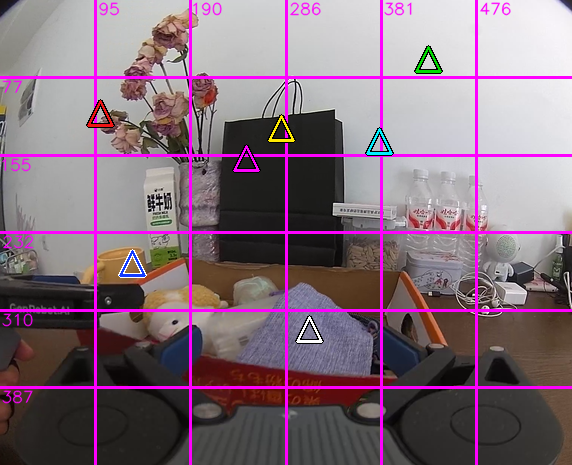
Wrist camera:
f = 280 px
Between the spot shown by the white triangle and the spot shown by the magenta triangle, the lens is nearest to the spot shown by the white triangle.
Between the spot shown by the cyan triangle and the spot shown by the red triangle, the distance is 101cm.
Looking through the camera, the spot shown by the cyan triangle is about 56cm away.
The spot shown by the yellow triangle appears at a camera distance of 53cm.
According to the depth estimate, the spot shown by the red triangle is 85cm from the camera.
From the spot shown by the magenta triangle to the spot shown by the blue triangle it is 30cm.
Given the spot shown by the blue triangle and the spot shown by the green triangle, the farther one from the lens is the spot shown by the green triangle.
